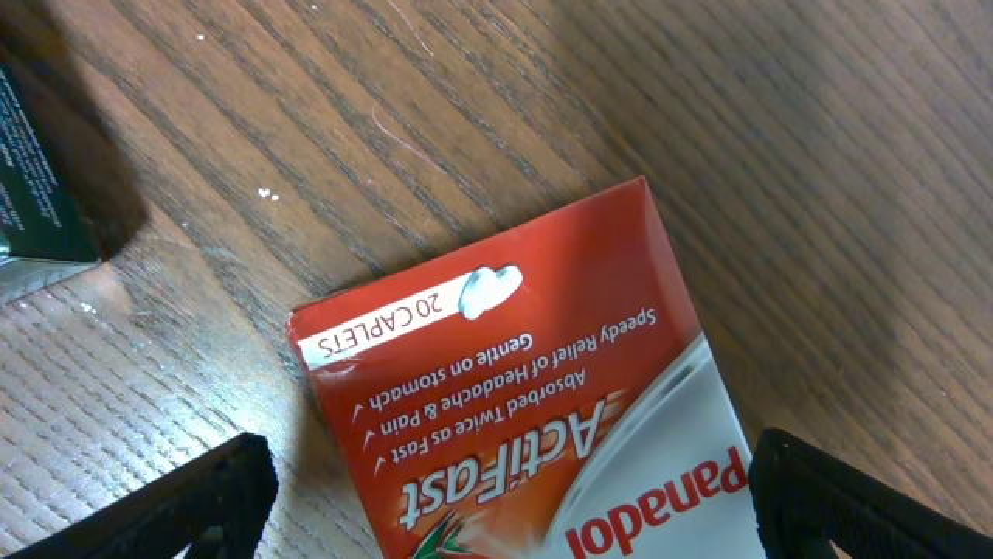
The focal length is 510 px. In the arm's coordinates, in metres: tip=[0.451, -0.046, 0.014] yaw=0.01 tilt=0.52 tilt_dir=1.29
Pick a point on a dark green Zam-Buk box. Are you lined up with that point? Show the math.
Dark green Zam-Buk box: pixel (47, 246)
Going straight down, the gripper lands at: (492, 452)
Offset right in the picture ≈ -0.085 m
Offset up in the picture ≈ 0.039 m
Picture right, in the arm's axes = (cos(yaw), sin(yaw)) = (cos(0.01), sin(0.01)) = (1.000, 0.010)
Picture up, in the arm's axes = (-sin(yaw), cos(yaw)) = (-0.010, 1.000)
Move = offset right × picture right + offset up × picture up = -0.085 × (1.000, 0.010) + 0.039 × (-0.010, 1.000) = (-0.085, 0.038) m
New position = tip + move = (0.451, -0.046) + (-0.085, 0.038) = (0.366, -0.008) m
Length of the move = √((-0.085)² + 0.038²) = 0.093 m
Lined up (within 0.02 m)? 0.093 ≥ 0.02, so no
